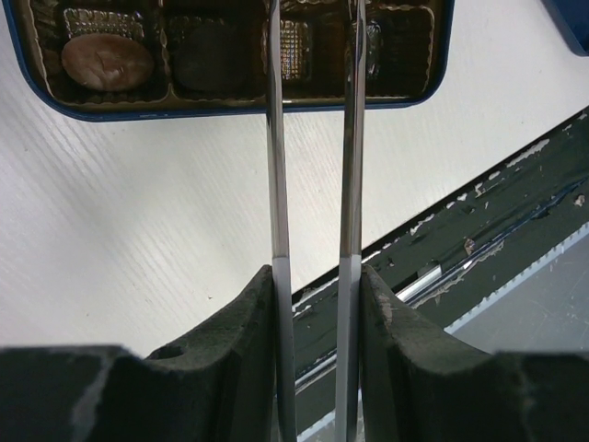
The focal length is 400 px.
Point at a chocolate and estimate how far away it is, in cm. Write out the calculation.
Location: (107, 62)
Edges: (107, 34), (107, 91)
Size in pixels = 91 - 34 = 57 px
Physical size ≈ 2.4 cm
Depth = focal length × physical size / size in pixels = 400 × 2.4 / 57 = 16.8 cm
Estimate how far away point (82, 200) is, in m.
0.209
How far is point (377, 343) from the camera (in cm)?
8.1
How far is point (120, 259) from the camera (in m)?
0.227
